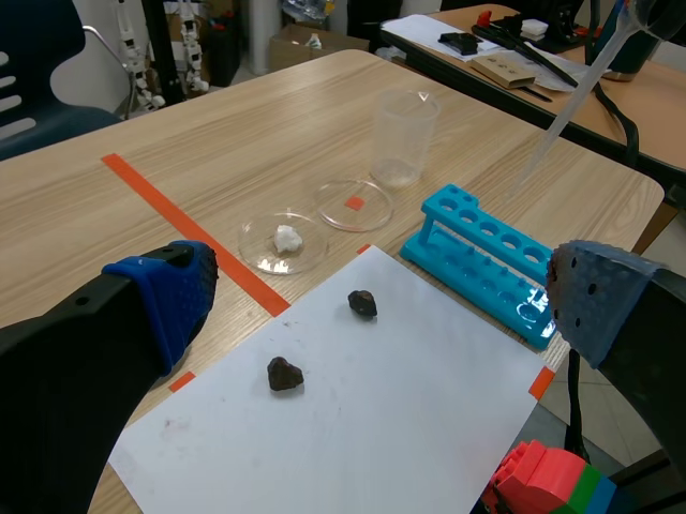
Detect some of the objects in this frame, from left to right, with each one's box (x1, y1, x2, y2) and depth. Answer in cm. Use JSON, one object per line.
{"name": "dark blue chair", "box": [0, 0, 121, 161], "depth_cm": 92.8}
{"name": "white paper sheet", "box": [110, 247, 543, 514], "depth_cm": 33.7}
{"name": "clear petri dish", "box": [239, 212, 327, 275], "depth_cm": 43.2}
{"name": "dark brown rock", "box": [268, 357, 303, 391], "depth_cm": 32.1}
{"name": "cardboard box", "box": [269, 25, 369, 72], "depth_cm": 212.9}
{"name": "white cotton ball", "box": [274, 225, 303, 254], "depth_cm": 43.0}
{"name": "clear petri dish", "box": [315, 180, 393, 232], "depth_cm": 49.4}
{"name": "dark brown rock", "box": [348, 290, 377, 317], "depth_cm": 37.7}
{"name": "clear plastic beaker", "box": [371, 91, 441, 187], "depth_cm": 47.1}
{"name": "white paper sheet", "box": [382, 15, 502, 62], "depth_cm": 100.8}
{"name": "blue test tube rack", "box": [400, 184, 555, 350], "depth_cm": 43.0}
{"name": "cardboard box", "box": [469, 55, 536, 89], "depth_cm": 84.9}
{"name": "red toy block", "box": [493, 441, 547, 498], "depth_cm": 28.3}
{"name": "white paper sheet", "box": [497, 43, 588, 92], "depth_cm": 88.4}
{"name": "red toy block", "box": [522, 449, 586, 512], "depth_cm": 27.4}

